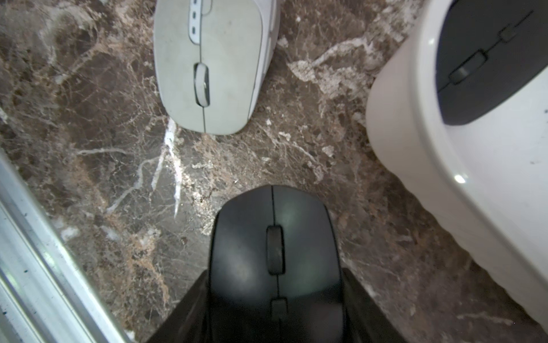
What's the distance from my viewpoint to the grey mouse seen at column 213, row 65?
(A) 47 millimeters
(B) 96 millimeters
B

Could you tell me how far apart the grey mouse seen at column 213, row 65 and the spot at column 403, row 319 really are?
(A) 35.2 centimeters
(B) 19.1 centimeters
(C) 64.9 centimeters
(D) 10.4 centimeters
B

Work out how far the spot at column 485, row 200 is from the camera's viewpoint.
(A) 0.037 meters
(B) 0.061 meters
B

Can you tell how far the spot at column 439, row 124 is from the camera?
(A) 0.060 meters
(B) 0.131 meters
A

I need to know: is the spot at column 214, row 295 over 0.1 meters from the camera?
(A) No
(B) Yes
A

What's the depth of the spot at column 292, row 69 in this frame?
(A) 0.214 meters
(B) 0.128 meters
B

